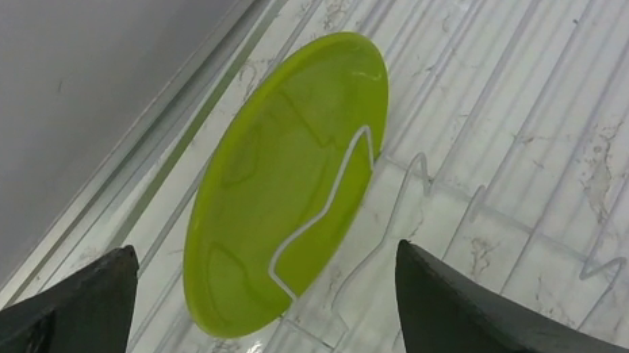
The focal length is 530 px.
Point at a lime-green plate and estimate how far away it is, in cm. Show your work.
Location: (267, 185)
Edges: (209, 333), (358, 35)
Size in pixels = √((358 − 209)² + (333 − 35)²) = 333 px
Actual size ≈ 14.1 cm
Distance = focal length × actual size / size in pixels = 530 × 14.1 / 333 = 22.4 cm
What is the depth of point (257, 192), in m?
0.203
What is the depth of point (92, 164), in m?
0.381
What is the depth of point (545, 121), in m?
0.321
